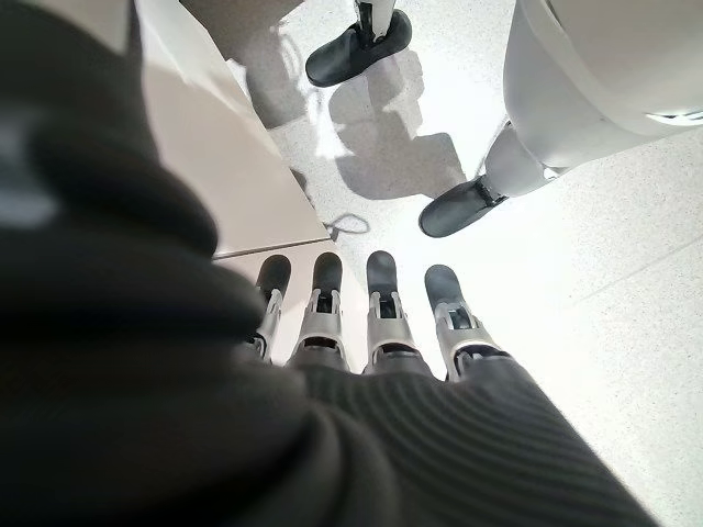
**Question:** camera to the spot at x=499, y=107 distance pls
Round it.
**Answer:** 21 in.

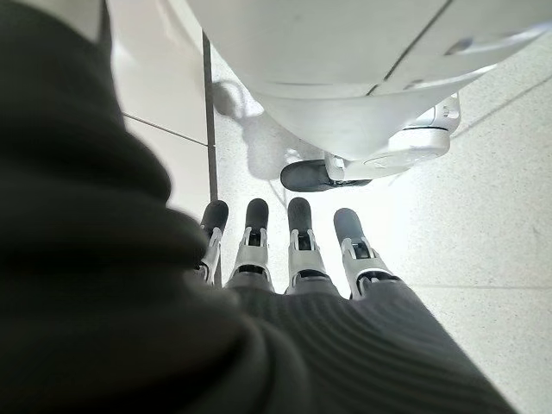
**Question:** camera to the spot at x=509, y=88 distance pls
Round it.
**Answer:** 18 in.

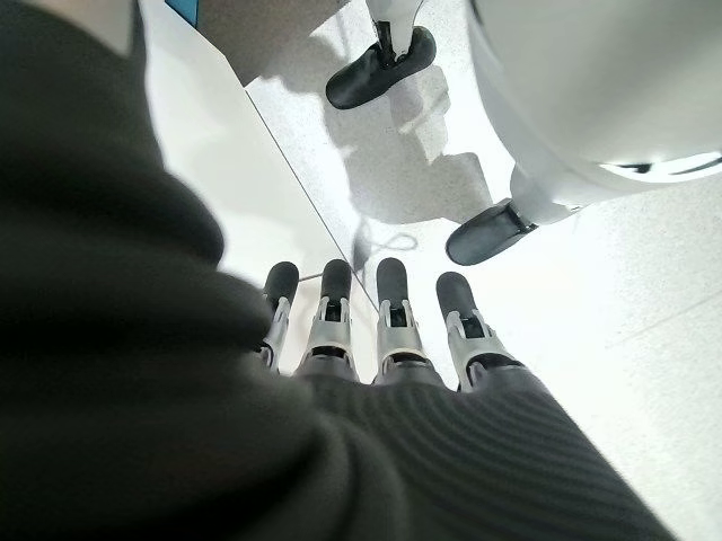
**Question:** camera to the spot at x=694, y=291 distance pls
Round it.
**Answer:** 18 in.

